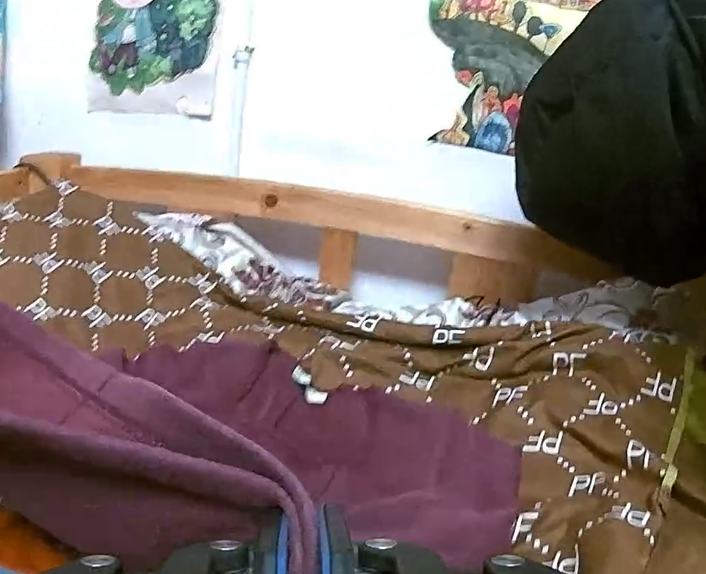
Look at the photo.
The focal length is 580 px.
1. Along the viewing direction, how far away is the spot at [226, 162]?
0.924 m
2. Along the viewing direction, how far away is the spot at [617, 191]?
0.483 m
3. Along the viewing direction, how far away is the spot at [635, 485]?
0.422 m
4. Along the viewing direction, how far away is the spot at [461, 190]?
0.845 m
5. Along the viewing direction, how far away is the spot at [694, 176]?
0.432 m
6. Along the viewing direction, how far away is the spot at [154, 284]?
0.752 m
